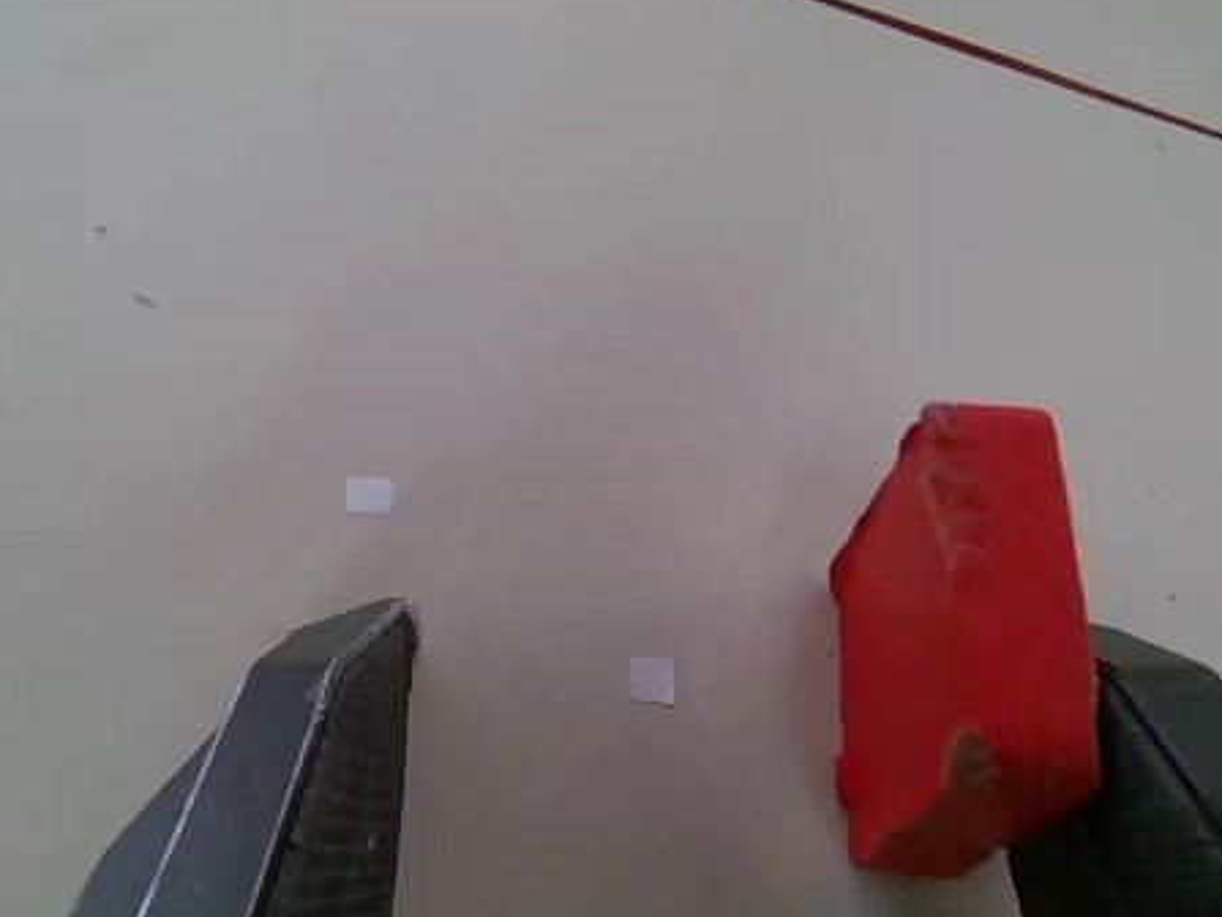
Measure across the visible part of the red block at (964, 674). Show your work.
Actual span ~ 3.8 cm
Opposite edges: (954, 401), (972, 868)
Span in pixels = sqrt((972 - 954)**2 + (868 - 401)**2) = 467 px
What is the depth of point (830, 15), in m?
0.162
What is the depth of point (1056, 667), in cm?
7.3
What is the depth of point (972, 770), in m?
0.073
